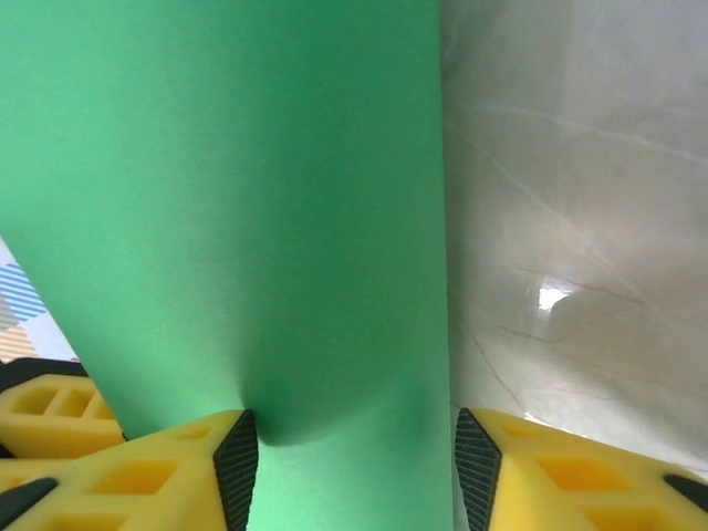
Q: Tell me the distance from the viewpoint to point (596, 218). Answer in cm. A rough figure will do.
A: 8 cm.
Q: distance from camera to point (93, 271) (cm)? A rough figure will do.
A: 8 cm.
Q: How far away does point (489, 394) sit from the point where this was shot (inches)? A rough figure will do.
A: 5 in.
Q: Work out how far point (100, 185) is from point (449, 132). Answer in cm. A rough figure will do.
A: 7 cm.
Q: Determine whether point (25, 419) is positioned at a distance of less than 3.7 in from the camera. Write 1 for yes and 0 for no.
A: 0
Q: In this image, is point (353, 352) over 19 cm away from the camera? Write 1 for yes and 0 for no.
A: 0
